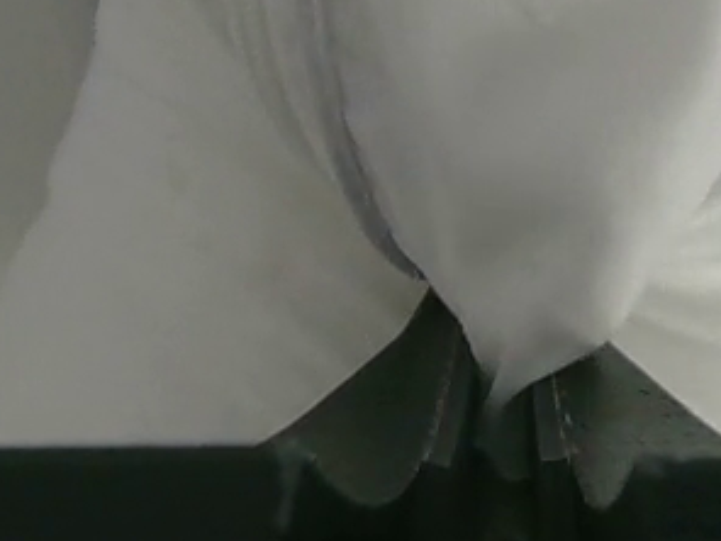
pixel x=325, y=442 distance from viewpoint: 8.2cm
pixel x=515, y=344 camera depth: 11.2cm
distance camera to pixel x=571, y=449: 7.7cm
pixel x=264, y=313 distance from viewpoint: 16.9cm
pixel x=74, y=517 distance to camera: 3.7cm
